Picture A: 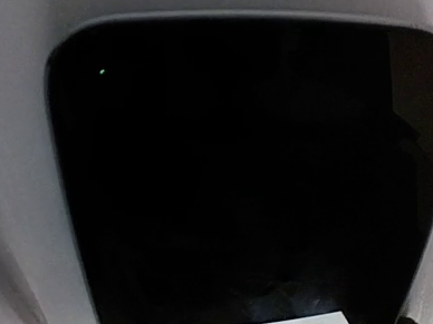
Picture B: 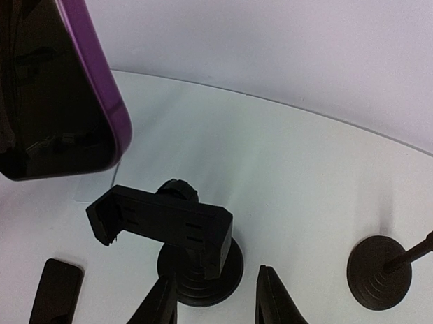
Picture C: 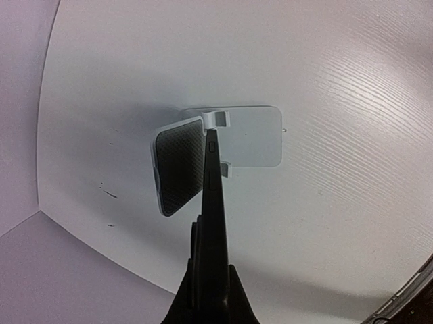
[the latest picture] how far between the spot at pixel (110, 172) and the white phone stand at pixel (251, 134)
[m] They're about 0.207 m apart.
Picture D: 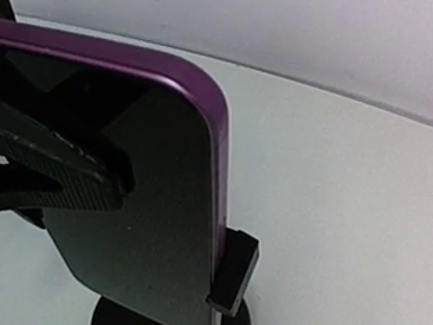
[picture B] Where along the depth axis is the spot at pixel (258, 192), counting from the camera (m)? Roughly 0.368 m.
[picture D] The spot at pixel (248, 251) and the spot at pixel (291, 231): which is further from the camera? The spot at pixel (291, 231) is more distant.
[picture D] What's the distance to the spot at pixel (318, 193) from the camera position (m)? Somewhere near 0.412 m.
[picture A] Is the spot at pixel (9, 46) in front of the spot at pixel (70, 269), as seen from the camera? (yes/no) yes
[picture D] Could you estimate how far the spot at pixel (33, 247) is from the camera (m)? Roughly 0.367 m.
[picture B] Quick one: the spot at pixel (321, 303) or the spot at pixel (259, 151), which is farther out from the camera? That's the spot at pixel (259, 151).
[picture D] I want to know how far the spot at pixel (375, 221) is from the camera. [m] Approximately 0.392 m.
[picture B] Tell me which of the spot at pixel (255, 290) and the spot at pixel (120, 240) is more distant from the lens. The spot at pixel (120, 240).
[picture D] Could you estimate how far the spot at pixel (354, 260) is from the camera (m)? It's roughly 0.368 m from the lens.
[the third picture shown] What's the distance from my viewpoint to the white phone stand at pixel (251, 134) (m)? 0.244 m.
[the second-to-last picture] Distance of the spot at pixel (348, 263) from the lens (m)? Roughly 0.267 m from the viewpoint.
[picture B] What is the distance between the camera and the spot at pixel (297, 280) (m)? The spot at pixel (297, 280) sits about 0.279 m away.
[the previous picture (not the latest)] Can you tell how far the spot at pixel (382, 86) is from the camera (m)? The camera is 0.194 m from the spot at pixel (382, 86).
